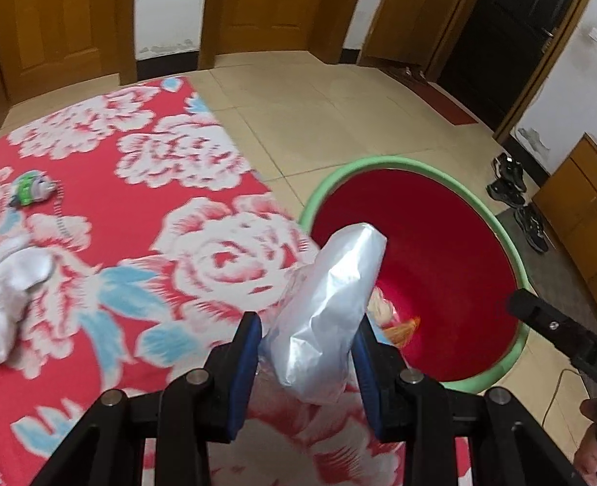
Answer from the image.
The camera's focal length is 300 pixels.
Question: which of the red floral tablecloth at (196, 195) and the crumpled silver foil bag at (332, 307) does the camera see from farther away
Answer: The red floral tablecloth

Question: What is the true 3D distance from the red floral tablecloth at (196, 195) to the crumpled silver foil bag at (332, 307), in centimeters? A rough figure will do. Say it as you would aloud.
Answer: Fourteen centimetres

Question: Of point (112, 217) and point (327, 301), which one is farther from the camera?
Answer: Point (112, 217)

